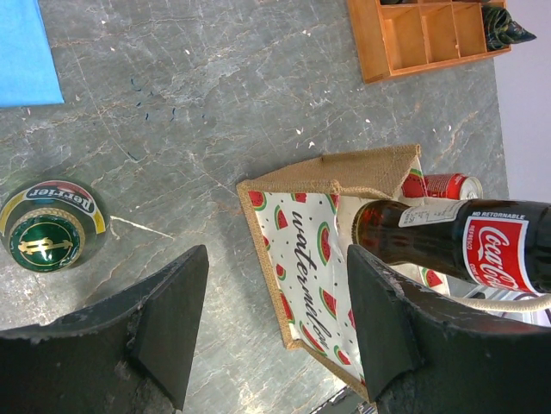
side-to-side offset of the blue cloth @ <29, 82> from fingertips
left 0.205 m

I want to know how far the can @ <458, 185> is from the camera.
roughly 0.428 m

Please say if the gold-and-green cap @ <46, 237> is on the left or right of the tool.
left

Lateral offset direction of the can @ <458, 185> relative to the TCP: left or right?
right

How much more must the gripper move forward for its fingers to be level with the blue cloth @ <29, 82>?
roughly 0.177 m

